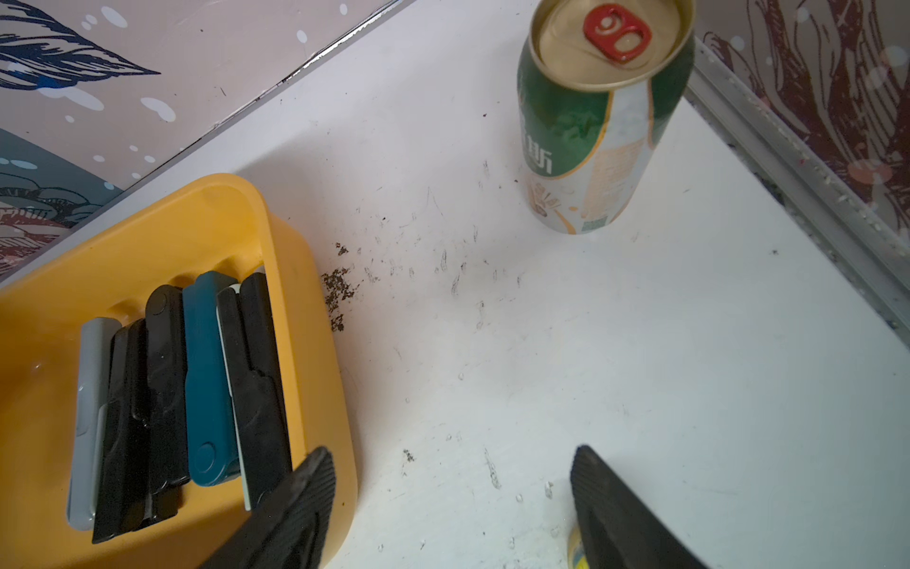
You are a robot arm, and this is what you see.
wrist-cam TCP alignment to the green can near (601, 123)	5.3 centimetres to the right, 8.3 centimetres up
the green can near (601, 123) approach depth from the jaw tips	6.6 centimetres
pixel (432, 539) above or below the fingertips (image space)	below
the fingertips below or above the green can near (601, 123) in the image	below
